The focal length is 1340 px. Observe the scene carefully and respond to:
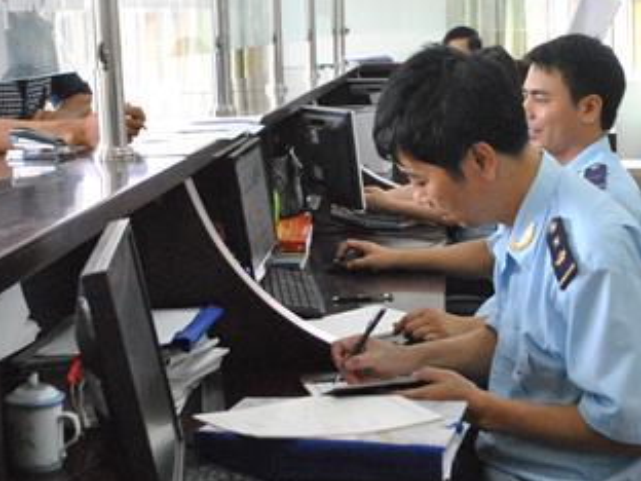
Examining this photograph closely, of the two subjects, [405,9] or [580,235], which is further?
[405,9]

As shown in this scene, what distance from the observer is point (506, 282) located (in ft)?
6.69

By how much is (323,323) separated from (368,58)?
483cm

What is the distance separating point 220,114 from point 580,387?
1648 mm

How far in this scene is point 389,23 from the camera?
752 centimetres

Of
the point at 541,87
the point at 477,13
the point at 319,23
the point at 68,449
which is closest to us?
the point at 68,449

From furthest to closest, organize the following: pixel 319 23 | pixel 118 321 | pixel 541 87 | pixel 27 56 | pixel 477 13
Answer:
pixel 477 13, pixel 319 23, pixel 541 87, pixel 27 56, pixel 118 321

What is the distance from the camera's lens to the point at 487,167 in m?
1.89

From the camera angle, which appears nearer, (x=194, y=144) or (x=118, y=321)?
(x=118, y=321)

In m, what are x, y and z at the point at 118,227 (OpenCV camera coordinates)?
(-0.21, -0.01, 1.40)

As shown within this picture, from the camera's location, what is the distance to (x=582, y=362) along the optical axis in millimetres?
1699

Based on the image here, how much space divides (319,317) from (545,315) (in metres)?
0.76

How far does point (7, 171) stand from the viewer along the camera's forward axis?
6.50ft

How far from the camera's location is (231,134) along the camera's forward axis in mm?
2515

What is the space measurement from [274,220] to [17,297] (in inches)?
49.2

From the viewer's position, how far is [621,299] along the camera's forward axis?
1.68 metres

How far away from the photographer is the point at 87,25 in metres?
2.20

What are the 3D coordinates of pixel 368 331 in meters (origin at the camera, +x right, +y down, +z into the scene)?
(0.08, 0.15, 2.18)

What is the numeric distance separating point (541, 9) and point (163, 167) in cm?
664

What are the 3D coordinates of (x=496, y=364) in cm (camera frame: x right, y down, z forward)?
(25, 18, 193)

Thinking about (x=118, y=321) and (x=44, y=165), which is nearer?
(x=118, y=321)

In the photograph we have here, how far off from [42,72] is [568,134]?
1.34 metres

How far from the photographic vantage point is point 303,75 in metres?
5.46
